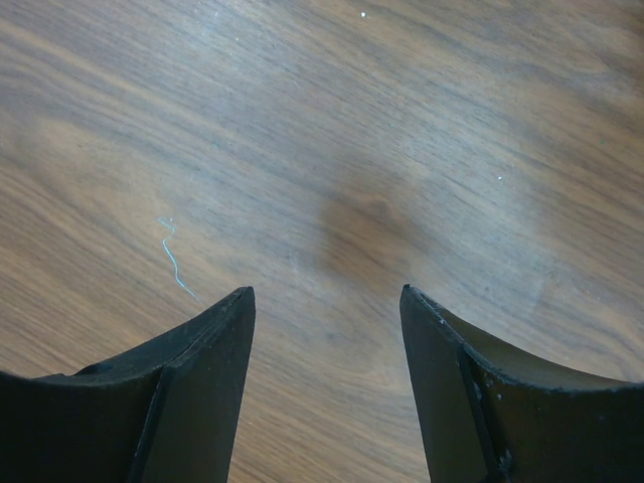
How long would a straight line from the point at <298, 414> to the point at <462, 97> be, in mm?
214
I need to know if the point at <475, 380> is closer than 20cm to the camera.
yes
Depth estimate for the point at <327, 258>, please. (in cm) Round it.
23
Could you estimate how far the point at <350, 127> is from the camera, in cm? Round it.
22
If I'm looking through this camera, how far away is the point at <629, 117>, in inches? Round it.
8
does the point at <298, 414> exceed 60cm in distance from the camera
no
